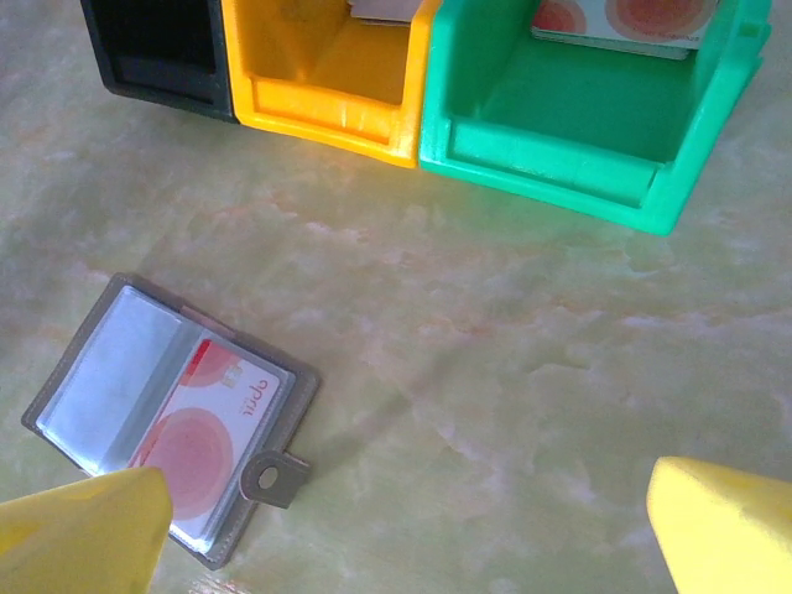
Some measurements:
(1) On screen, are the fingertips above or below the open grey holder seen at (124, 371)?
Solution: Below.
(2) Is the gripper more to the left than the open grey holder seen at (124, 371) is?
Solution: No.
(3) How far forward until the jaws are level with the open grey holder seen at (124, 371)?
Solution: 15.9 cm.
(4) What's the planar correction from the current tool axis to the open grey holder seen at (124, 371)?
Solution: Left: 15.7 cm and down: 7.9 cm.
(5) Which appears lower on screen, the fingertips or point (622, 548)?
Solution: Point (622, 548).
